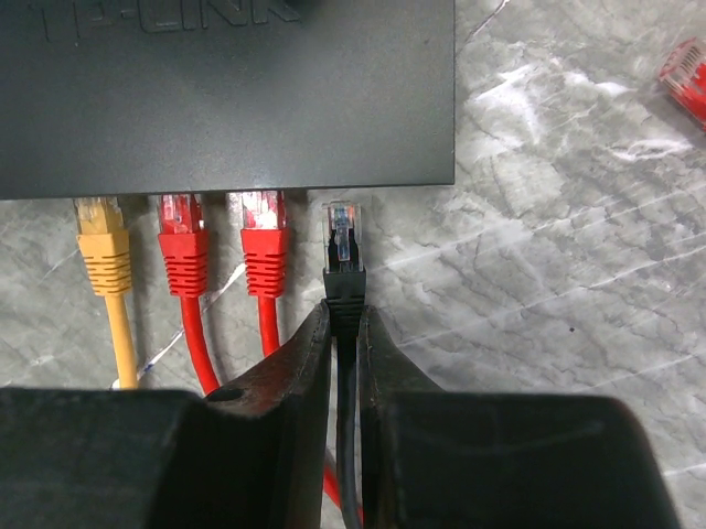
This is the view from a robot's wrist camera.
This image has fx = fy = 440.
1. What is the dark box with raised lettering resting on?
It is resting on a grey marble-patterned surface.
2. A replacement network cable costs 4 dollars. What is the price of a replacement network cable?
4 dollars
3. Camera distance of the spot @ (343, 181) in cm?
12.0cm.
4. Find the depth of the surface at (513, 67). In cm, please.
13.2cm.
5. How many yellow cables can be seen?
There is one yellow cable.
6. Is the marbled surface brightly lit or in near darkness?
Brightly lit
